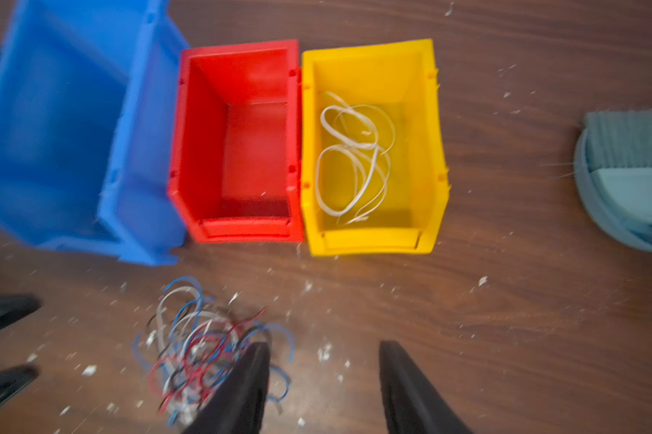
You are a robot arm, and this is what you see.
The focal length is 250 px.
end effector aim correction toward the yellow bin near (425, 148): Right 0.108 metres and up 0.037 metres.
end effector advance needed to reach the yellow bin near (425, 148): 0.180 metres.
